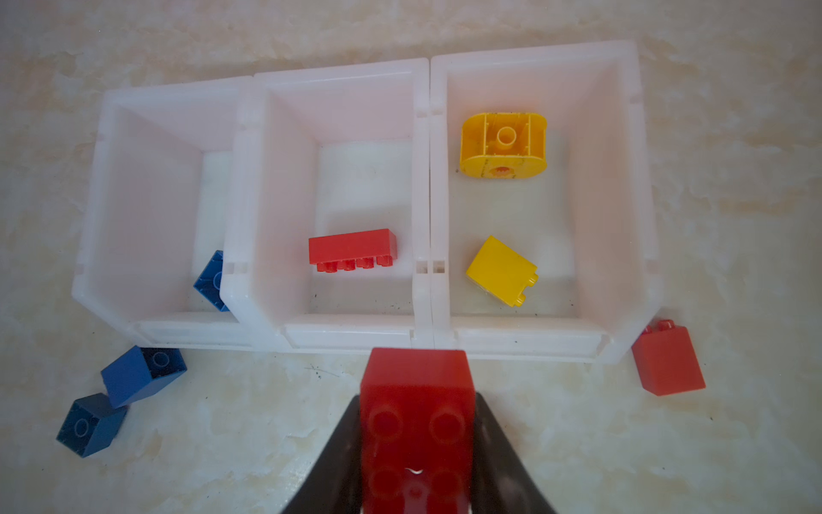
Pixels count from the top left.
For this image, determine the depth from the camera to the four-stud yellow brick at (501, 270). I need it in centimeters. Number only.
20.1

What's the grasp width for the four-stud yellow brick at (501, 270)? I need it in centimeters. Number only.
3.9

